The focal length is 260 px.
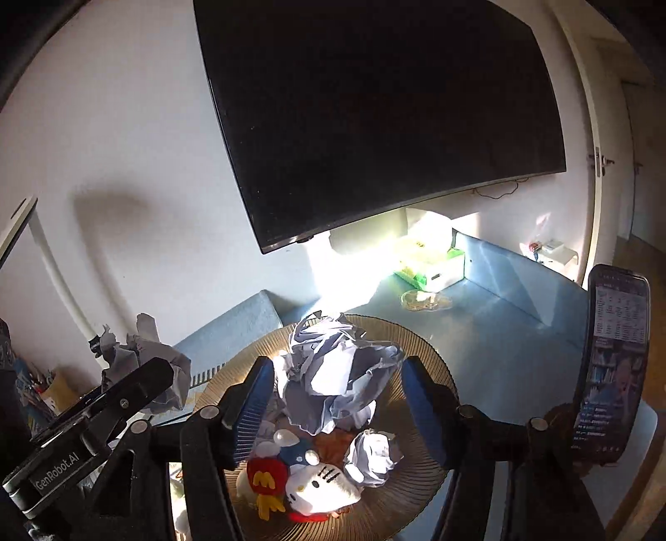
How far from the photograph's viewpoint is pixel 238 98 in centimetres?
22.8

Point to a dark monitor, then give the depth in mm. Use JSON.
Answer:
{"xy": [374, 108], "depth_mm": 289}

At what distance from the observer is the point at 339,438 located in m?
0.199

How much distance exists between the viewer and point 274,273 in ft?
1.496

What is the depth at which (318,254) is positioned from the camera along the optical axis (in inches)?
18.55

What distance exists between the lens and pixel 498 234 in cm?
61.5

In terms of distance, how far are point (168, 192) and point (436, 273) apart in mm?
468

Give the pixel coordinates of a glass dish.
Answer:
(424, 300)

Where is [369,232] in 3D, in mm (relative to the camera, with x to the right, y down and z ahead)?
(67, -124, 491)

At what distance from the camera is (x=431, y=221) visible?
0.428 metres

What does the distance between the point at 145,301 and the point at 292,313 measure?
0.292m

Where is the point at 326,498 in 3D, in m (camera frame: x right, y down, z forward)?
(-0.007, 0.155, 0.151)

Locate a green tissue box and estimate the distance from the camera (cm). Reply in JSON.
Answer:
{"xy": [433, 266], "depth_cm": 40.9}

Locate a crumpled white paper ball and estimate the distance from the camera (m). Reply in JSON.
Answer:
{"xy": [337, 370], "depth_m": 0.136}

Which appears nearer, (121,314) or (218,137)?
(218,137)

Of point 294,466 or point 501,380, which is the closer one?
point 294,466

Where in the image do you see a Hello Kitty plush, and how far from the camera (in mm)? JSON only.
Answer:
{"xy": [320, 490], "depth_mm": 154}

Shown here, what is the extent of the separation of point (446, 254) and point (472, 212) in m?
0.234

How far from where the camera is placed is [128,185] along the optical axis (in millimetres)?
289

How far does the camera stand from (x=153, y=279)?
1.220 feet

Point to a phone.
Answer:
(612, 366)

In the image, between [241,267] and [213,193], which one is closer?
[213,193]

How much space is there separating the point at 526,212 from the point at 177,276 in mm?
971
